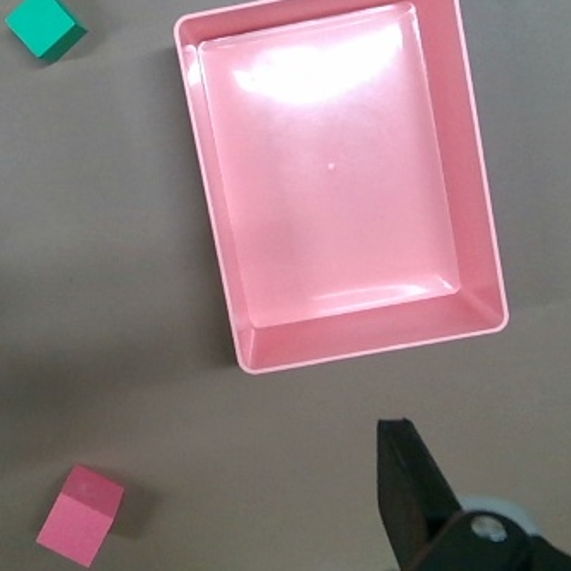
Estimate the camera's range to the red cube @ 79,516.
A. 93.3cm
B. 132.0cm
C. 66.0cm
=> C
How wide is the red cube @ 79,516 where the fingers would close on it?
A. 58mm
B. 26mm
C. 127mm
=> A
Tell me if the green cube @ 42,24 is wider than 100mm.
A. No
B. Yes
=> A
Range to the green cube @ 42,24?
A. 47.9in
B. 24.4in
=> B
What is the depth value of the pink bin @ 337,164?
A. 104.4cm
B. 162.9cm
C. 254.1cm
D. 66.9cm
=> D
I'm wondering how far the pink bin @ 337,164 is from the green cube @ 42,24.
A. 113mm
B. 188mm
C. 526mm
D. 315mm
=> D
